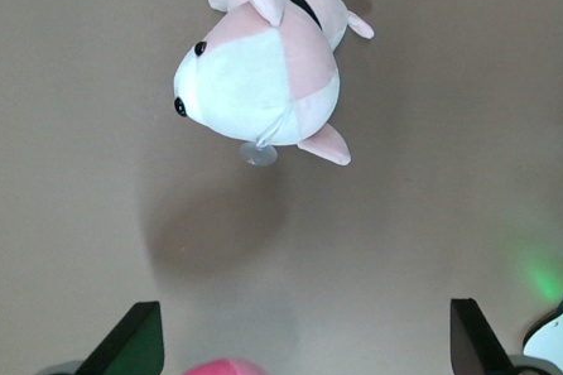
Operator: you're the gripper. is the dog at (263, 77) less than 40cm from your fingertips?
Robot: Yes
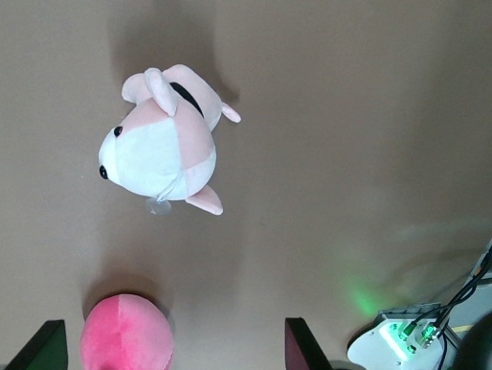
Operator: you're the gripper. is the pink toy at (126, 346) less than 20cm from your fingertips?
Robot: No
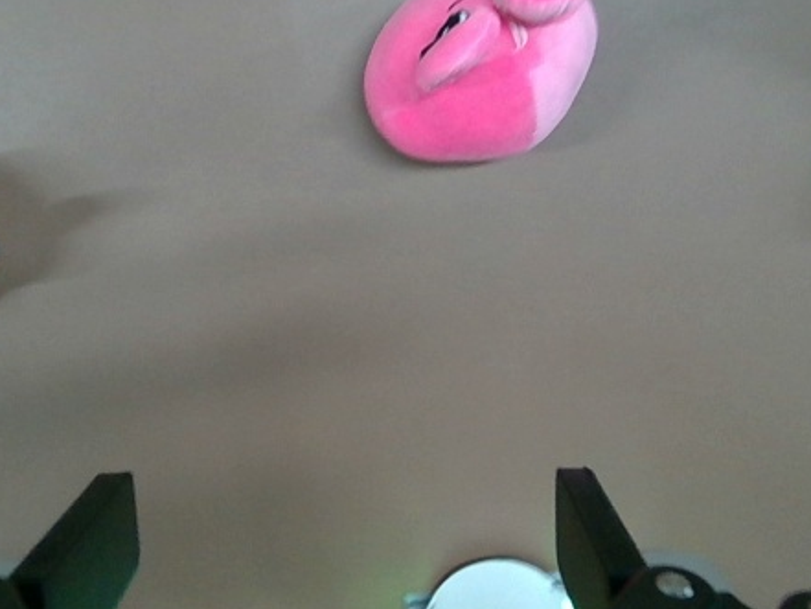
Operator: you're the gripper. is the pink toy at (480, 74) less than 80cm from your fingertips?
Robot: Yes
